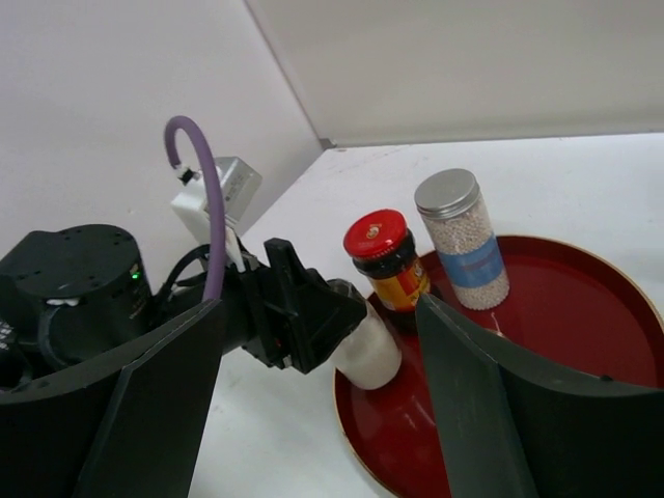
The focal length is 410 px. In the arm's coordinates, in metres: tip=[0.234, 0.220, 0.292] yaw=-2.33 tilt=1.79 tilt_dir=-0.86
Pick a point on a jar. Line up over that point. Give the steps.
Jar: pixel (371, 350)
Where the gripper would land: below the picture
Gap right in the picture: about -0.054 m
Gap up in the picture: about 0.151 m
Picture right, in the arm's axes = (cos(yaw), sin(yaw)) = (cos(-2.33), sin(-2.33)) = (-0.688, -0.725)
Picture up, in the arm's axes = (-sin(yaw), cos(yaw)) = (0.725, -0.688)
Move = gap right * picture right + gap up * picture up = -0.054 * (-0.688, -0.725) + 0.151 * (0.725, -0.688) = (0.147, -0.065) m
Goal = tip + move = (0.234, 0.220) + (0.147, -0.065) = (0.381, 0.155) m
Distance to move = sqrt(0.147^2 + (-0.065)^2) = 0.161 m
Lined up to begin with (within 0.02 m)? 0.161 >= 0.02, so no
